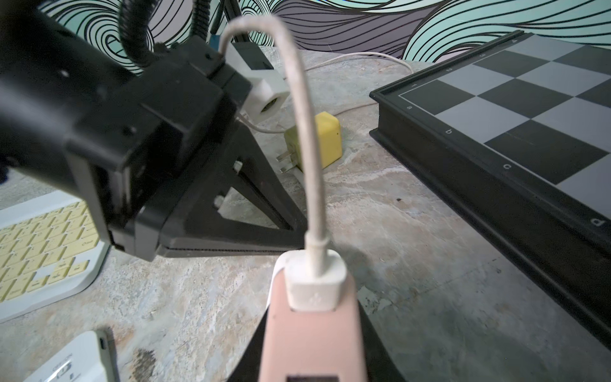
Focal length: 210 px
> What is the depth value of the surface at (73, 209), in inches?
~9.0 inches
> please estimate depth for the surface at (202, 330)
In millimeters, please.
~132 millimeters
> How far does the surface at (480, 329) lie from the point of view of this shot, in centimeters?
~10.8 centimeters
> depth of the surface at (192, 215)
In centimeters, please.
~9.5 centimeters
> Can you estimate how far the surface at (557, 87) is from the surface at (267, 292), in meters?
~0.245 meters
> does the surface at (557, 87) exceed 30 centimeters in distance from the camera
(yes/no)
No
